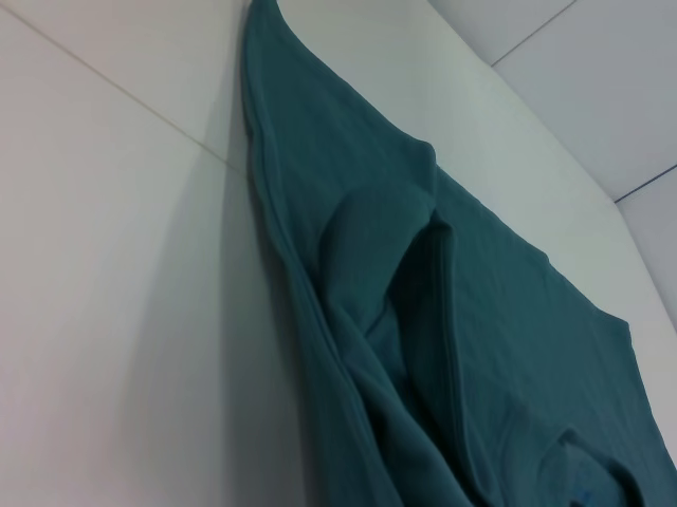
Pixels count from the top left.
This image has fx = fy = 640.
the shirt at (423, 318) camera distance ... 35.4 centimeters.
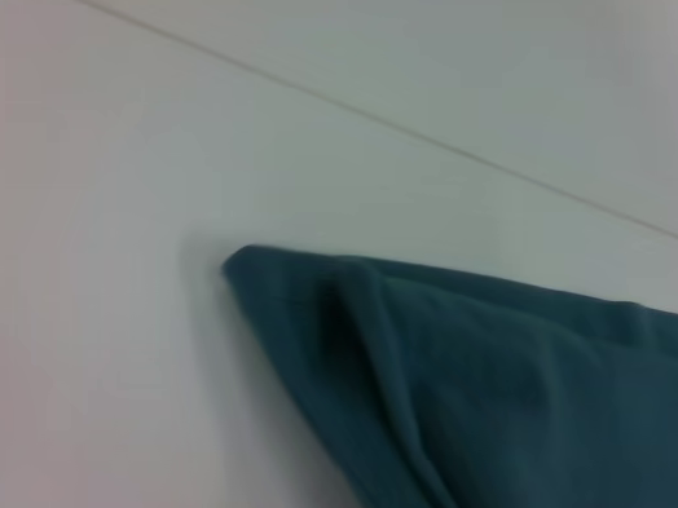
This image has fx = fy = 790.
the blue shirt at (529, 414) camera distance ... 29.3 centimeters.
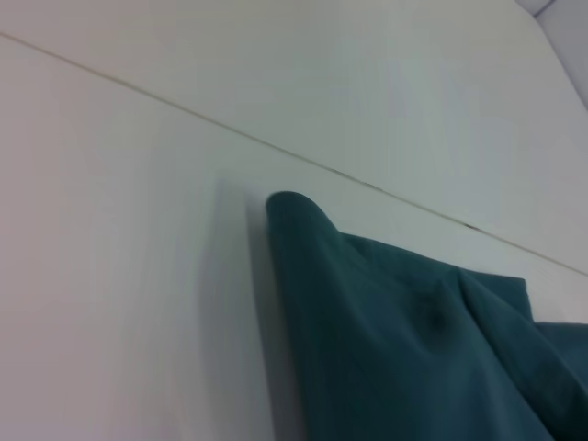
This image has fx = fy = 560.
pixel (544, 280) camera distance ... 47.3 centimeters.
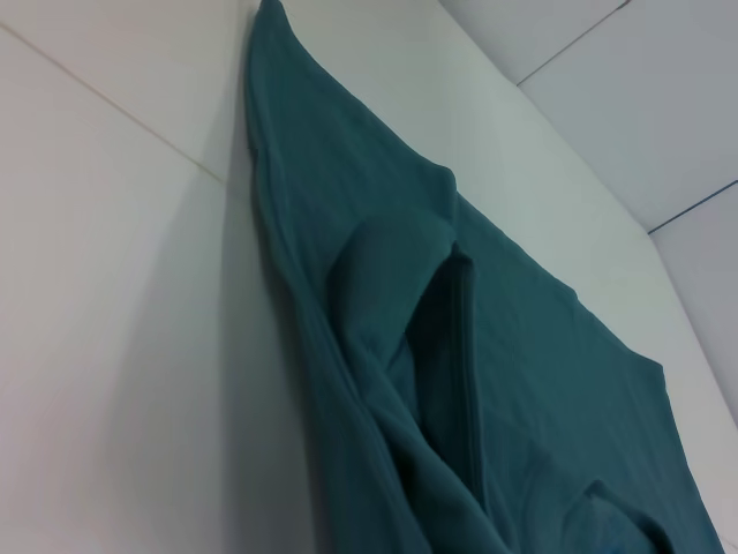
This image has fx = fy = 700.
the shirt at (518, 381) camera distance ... 45.6 centimeters.
